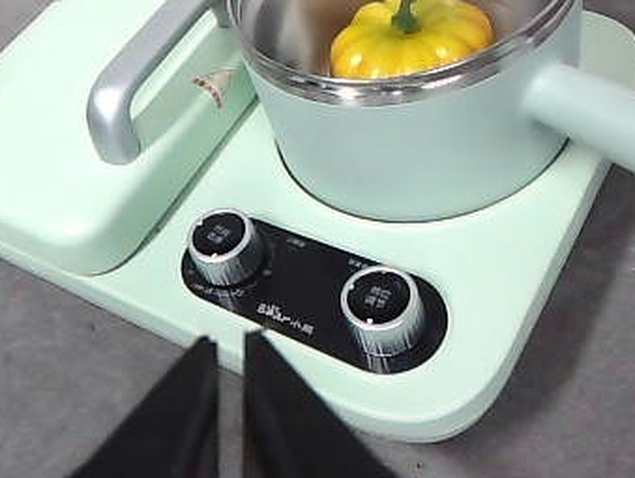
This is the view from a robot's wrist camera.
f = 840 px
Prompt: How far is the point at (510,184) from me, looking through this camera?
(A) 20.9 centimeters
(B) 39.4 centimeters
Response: B

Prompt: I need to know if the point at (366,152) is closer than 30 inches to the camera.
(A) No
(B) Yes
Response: B

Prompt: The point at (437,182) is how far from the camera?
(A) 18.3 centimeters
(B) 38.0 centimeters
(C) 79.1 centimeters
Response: B

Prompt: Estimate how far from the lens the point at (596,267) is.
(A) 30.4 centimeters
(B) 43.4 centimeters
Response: B

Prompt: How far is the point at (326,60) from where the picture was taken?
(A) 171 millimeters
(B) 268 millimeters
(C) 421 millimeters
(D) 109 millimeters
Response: C

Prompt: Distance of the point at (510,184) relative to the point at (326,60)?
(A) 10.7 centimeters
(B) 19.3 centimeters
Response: A

